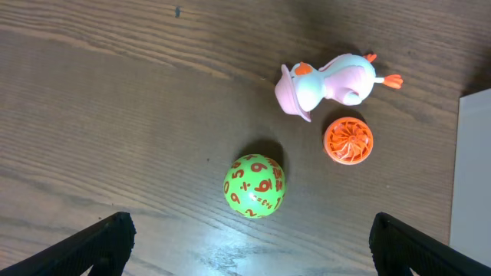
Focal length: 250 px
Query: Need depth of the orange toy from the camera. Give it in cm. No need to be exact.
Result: 27cm
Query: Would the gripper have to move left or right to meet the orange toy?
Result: Right
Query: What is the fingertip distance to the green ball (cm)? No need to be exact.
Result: 14cm
